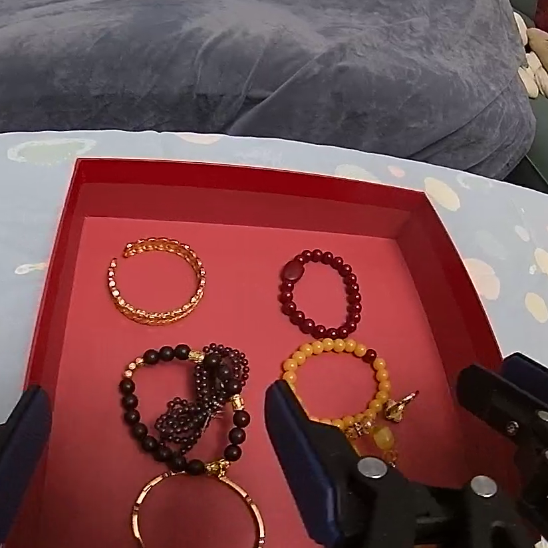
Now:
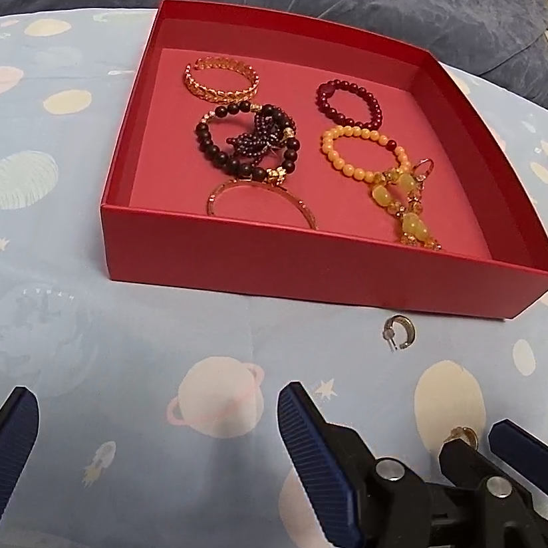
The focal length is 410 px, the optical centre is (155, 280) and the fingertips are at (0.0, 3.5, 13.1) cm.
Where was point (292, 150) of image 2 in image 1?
[239, 429]
